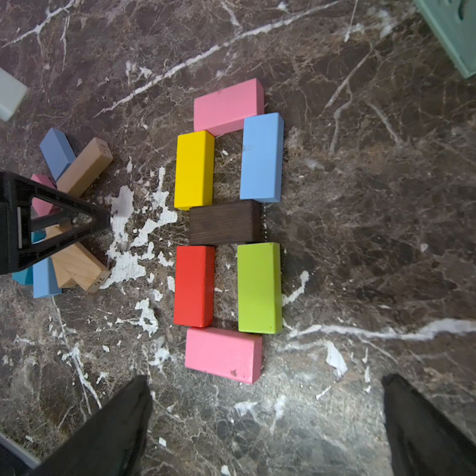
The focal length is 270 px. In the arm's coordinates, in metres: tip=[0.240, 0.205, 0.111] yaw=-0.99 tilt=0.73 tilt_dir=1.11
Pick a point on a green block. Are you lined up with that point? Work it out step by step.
Green block: pixel (258, 263)
Where the gripper would land if it went straight down: (326, 338)
Error right in the image ≈ -0.043 m
Error up in the image ≈ 0.049 m
Image right, in the arm's axes = (cos(yaw), sin(yaw)) = (cos(-0.99), sin(-0.99)) = (0.549, -0.836)
Image up, in the arm's axes = (-sin(yaw), cos(yaw)) = (0.836, 0.549)
Move = error right * image right + error up * image up = -0.043 * (0.549, -0.836) + 0.049 * (0.836, 0.549) = (0.017, 0.063) m
Goal = tip + move = (0.240, 0.205) + (0.017, 0.063) = (0.257, 0.268) m
Distance to move = sqrt(0.017^2 + 0.063^2) = 0.065 m
Lined up (within 0.02 m)? 0.065 >= 0.02, so no
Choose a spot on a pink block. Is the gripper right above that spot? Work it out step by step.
Pink block: pixel (221, 110)
Where the gripper would land if it went straight down: (326, 338)
Error right in the image ≈ -0.076 m
Error up in the image ≈ 0.166 m
Image right, in the arm's axes = (cos(yaw), sin(yaw)) = (cos(-0.99), sin(-0.99)) = (0.549, -0.836)
Image up, in the arm's axes = (-sin(yaw), cos(yaw)) = (0.836, 0.549)
Move = error right * image right + error up * image up = -0.076 * (0.549, -0.836) + 0.166 * (0.836, 0.549) = (0.097, 0.155) m
Goal = tip + move = (0.240, 0.205) + (0.097, 0.155) = (0.337, 0.360) m
Distance to move = sqrt(0.097^2 + 0.155^2) = 0.183 m
Lined up (within 0.02 m)? 0.183 >= 0.02, so no
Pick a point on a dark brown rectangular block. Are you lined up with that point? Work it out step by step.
Dark brown rectangular block: pixel (224, 223)
Where the gripper would land if it went straight down: (326, 338)
Error right in the image ≈ -0.073 m
Error up in the image ≈ 0.078 m
Image right, in the arm's axes = (cos(yaw), sin(yaw)) = (cos(-0.99), sin(-0.99)) = (0.549, -0.836)
Image up, in the arm's axes = (-sin(yaw), cos(yaw)) = (0.836, 0.549)
Move = error right * image right + error up * image up = -0.073 * (0.549, -0.836) + 0.078 * (0.836, 0.549) = (0.025, 0.104) m
Goal = tip + move = (0.240, 0.205) + (0.025, 0.104) = (0.265, 0.309) m
Distance to move = sqrt(0.025^2 + 0.104^2) = 0.107 m
Lined up (within 0.02 m)? 0.107 >= 0.02, so no
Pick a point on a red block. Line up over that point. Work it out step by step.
Red block: pixel (195, 258)
Where the gripper would land if it went straight down: (326, 338)
Error right in the image ≈ -0.101 m
Error up in the image ≈ 0.053 m
Image right, in the arm's axes = (cos(yaw), sin(yaw)) = (cos(-0.99), sin(-0.99)) = (0.549, -0.836)
Image up, in the arm's axes = (-sin(yaw), cos(yaw)) = (0.836, 0.549)
Move = error right * image right + error up * image up = -0.101 * (0.549, -0.836) + 0.053 * (0.836, 0.549) = (-0.011, 0.114) m
Goal = tip + move = (0.240, 0.205) + (-0.011, 0.114) = (0.229, 0.319) m
Distance to move = sqrt((-0.011)^2 + 0.114^2) = 0.115 m
Lined up to begin with (within 0.02 m)? 0.115 >= 0.02, so no
